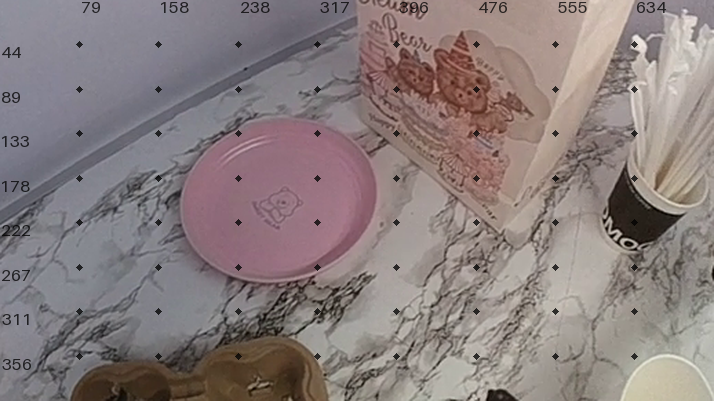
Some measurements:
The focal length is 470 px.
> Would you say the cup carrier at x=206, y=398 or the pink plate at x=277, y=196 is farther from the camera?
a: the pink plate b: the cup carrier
a
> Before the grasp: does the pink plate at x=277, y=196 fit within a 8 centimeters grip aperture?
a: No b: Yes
a
